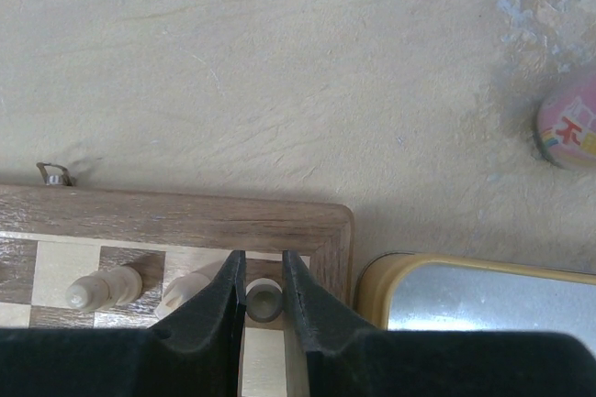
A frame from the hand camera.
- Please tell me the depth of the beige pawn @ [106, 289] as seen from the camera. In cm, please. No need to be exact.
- Somewhere near 15 cm.
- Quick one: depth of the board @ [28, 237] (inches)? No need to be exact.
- 7 in.
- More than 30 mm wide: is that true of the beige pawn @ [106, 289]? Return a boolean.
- false
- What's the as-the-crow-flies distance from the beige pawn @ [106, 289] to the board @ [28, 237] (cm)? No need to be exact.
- Looks like 6 cm.
